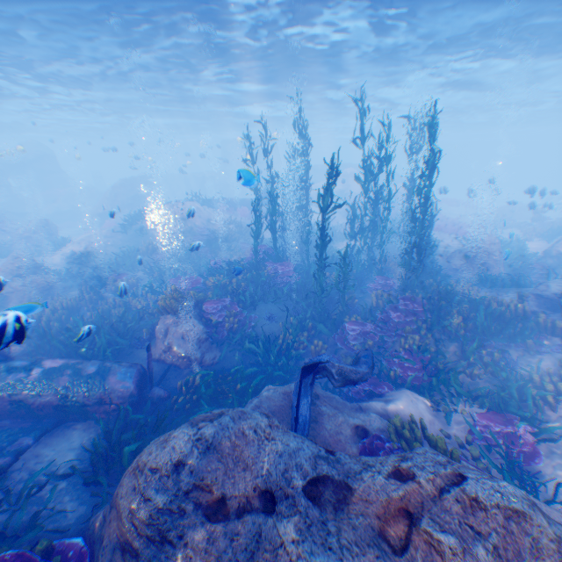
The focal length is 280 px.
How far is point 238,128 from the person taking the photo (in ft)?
155

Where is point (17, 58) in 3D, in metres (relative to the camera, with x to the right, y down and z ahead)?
(-16.46, -13.89, 17.53)

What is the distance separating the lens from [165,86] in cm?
2388

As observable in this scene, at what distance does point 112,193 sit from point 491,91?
40621mm

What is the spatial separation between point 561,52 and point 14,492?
3396cm

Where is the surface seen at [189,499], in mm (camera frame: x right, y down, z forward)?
(-1247, 2965, 3818)

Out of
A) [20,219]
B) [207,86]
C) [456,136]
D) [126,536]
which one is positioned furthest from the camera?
[456,136]

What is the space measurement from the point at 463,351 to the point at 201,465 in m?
8.18

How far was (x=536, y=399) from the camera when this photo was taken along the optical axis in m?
6.31

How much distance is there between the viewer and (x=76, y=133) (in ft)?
153

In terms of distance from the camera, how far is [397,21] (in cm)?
1449

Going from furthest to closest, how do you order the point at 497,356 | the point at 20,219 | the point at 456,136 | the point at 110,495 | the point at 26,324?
the point at 456,136 → the point at 20,219 → the point at 497,356 → the point at 110,495 → the point at 26,324

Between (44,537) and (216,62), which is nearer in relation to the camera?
(44,537)

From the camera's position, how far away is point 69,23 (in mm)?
13750

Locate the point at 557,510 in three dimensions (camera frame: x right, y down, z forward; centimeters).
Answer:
(407, 339, 414)

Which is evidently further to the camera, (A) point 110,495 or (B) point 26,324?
(A) point 110,495

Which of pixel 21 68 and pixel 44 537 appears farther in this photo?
pixel 21 68

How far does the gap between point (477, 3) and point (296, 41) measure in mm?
8953

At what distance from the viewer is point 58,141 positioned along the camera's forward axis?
187 feet

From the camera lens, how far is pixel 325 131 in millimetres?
53250

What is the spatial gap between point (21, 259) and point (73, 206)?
26.9 metres

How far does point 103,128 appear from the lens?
43.3 metres

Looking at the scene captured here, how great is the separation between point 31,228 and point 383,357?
86.5ft
